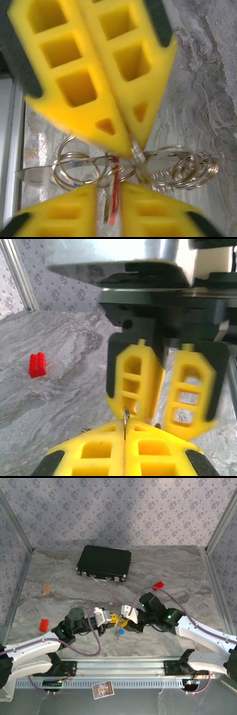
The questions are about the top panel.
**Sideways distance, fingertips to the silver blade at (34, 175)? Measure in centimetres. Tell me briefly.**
Looks like 9 centimetres left.

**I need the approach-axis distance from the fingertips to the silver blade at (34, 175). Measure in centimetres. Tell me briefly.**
Around 12 centimetres to go.

